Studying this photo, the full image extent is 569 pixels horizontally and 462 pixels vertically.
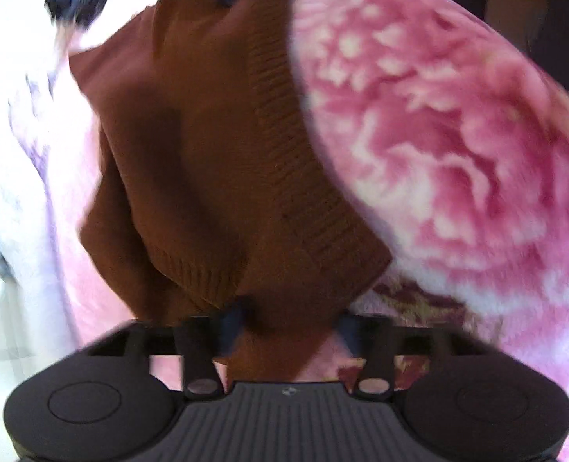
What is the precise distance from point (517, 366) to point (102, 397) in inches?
4.06

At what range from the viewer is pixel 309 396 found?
57 mm

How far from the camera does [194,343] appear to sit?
3.16 inches

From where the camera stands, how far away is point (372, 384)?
0.194 feet

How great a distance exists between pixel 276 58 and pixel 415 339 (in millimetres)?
142

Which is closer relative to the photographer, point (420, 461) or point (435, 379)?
point (420, 461)

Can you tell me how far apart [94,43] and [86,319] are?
624mm

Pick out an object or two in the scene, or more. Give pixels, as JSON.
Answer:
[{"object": "fluffy pink-and-white floral blanket", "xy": [451, 147]}, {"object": "brown sweater", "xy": [200, 171]}]

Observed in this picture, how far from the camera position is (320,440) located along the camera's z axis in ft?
0.143

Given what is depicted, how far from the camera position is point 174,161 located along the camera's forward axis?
0.535ft

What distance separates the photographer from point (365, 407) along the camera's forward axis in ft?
0.171

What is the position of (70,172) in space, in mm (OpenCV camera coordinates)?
(-452, -123, 485)

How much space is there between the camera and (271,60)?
0.134 metres

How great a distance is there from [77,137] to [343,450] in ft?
2.143

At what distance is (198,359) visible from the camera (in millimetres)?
72

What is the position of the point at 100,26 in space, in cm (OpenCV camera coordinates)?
(-46.1, -50.9, 48.1)
